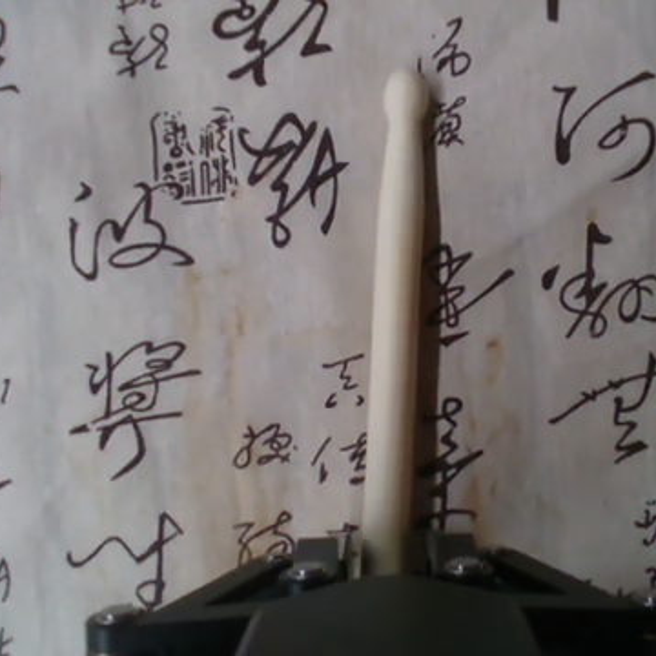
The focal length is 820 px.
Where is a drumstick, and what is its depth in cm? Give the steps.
Location: (405, 93)
Edges: (373, 322), (419, 324)
Size in the image = sqrt((419 - 373)**2 + (324 - 322)**2) = 46 px
Real size ~ 1.5 cm
Distance from the camera = focal length * real size / size in the image = 820 * 1.5 / 46 = 26.7 cm
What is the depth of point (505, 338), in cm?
26.6
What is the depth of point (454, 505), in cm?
26.5
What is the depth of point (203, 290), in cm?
26.9
